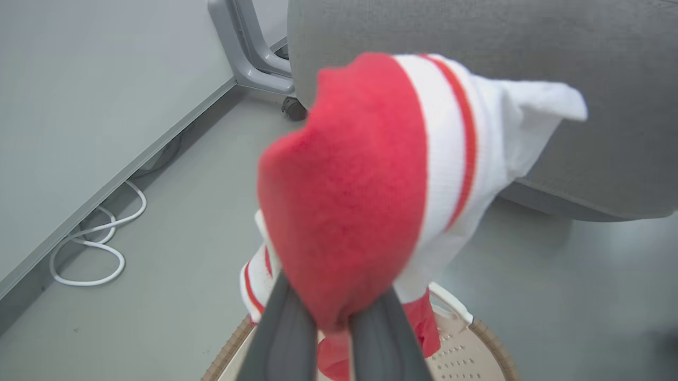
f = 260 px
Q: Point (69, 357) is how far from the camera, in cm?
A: 35.0
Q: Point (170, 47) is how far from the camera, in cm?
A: 45.5
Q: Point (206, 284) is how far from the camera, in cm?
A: 40.6
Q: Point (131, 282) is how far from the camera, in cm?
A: 41.3
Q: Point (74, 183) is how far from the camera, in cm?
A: 39.1
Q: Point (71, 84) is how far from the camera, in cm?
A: 34.7
